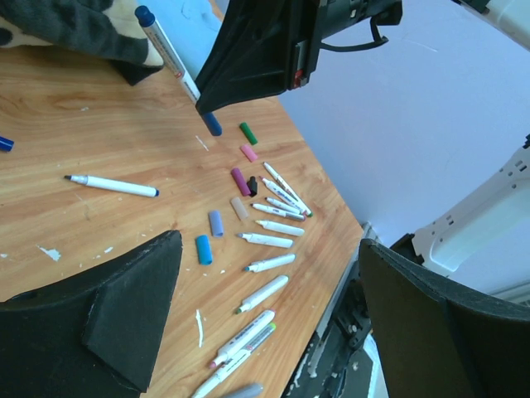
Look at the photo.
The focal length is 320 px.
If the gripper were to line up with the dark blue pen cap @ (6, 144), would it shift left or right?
Left.
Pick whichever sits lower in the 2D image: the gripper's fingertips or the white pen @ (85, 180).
The gripper's fingertips.
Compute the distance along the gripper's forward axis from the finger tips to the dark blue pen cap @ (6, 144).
3.9 inches.
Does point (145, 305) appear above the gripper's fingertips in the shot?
No.
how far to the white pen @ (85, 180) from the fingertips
8.1 inches.
